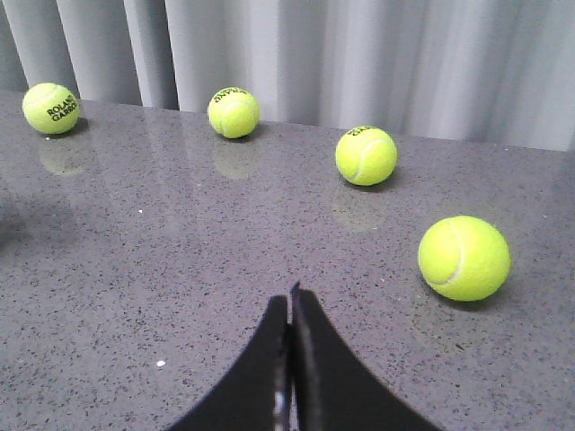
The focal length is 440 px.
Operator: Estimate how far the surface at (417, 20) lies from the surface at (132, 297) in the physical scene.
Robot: That's roughly 46.5 cm.
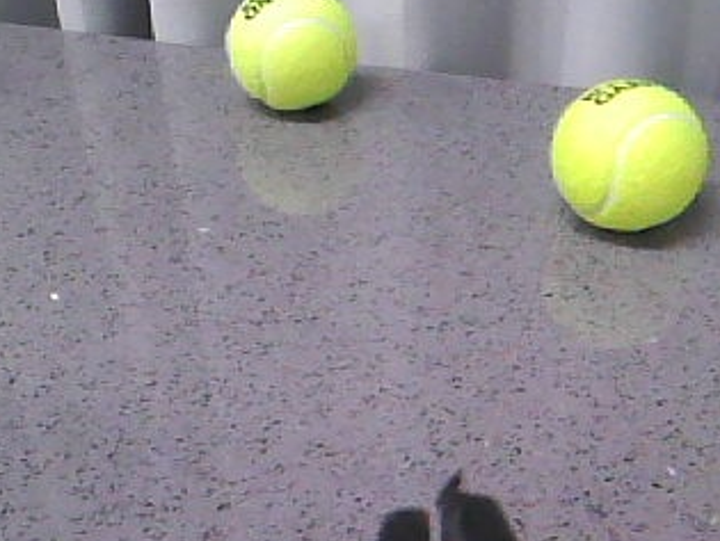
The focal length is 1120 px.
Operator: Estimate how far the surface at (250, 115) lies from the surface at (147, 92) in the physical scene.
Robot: That's roughly 7.0 cm.
